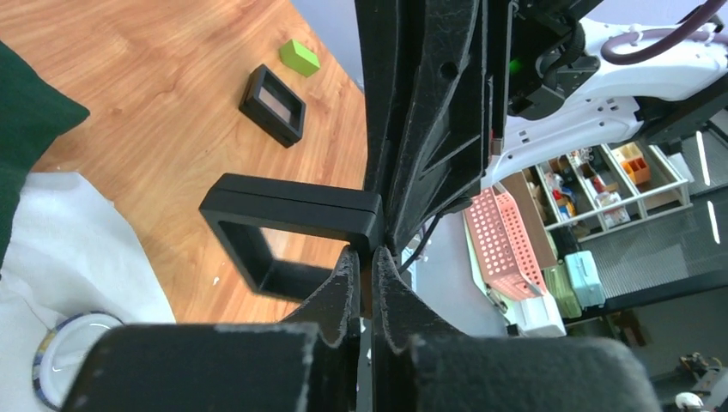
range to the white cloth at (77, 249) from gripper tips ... 15.0 centimeters
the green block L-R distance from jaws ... 9.4 centimeters left
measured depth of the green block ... 48.6 centimeters
